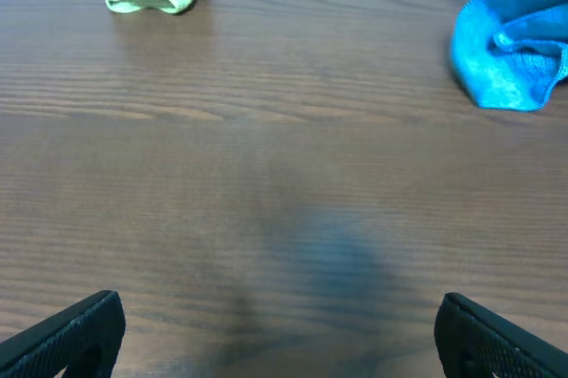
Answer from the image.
1. Would a move to the left bring the gripper in line with the cloth at <528, 42>?
No.
2. What's the approach-axis offset to the cloth at <528, 42> from the fingertips? Answer in a sentence.
Measured along the approach axis, the fingertips are short of the cloth at <528, 42> by 27.3 cm.
3. Tell me whether the cloth at <528, 42> is above or below the gripper axis in the wrist view, and how far. Answer in a sentence.
Seen from the wrist camera, the cloth at <528, 42> sits off the gripper axis vertically, at 5.7 cm up.
